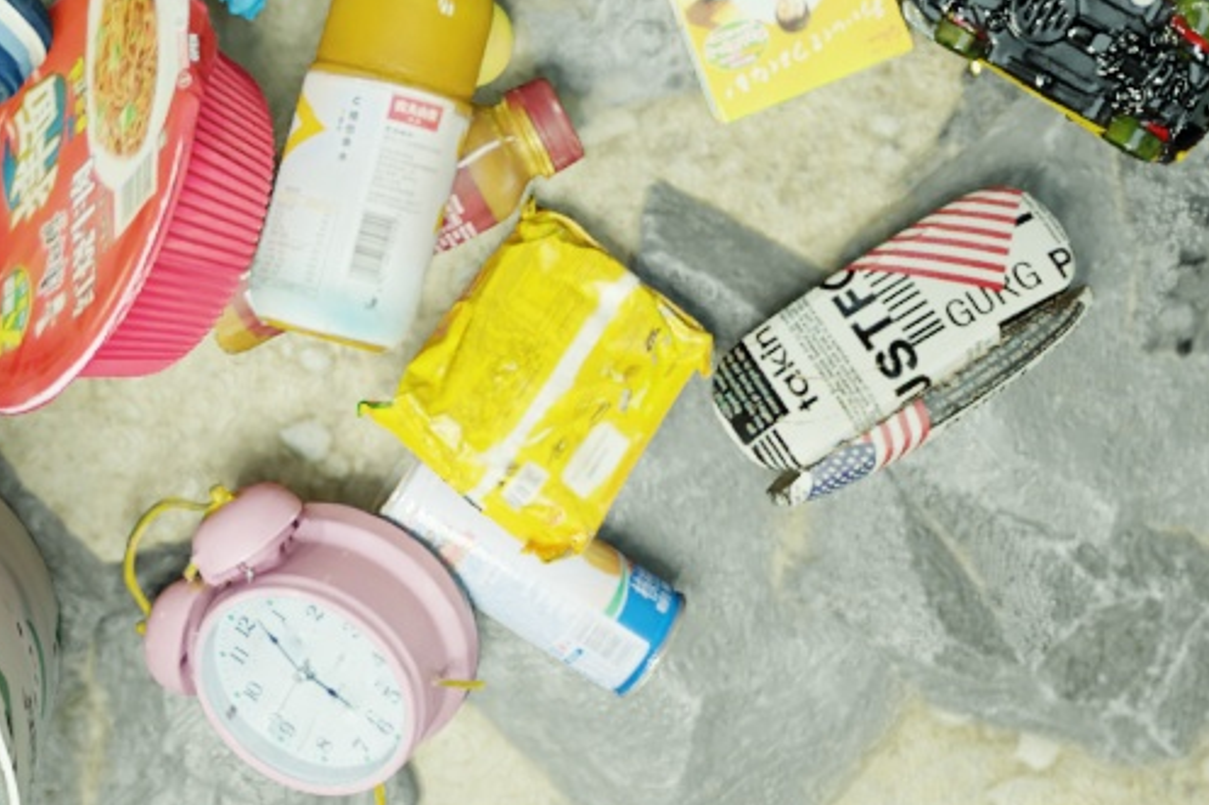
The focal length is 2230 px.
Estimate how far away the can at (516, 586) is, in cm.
95.9
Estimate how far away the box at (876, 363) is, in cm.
94.8
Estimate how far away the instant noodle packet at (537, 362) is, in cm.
93.8
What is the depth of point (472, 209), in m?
0.915
